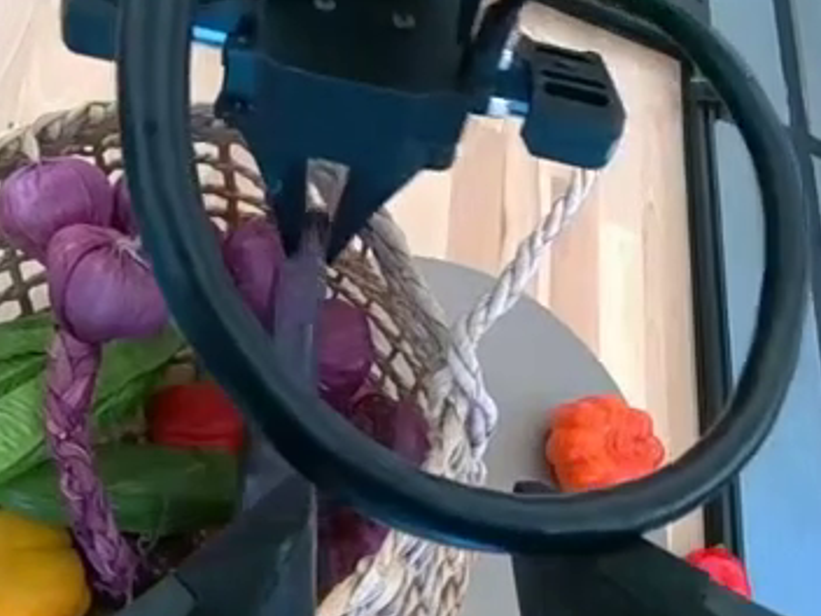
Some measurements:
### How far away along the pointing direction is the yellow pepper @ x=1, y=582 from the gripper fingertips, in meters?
0.198 meters.

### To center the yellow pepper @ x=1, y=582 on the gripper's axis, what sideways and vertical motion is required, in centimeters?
16.4 centimeters to the left, 15.3 centimeters down.

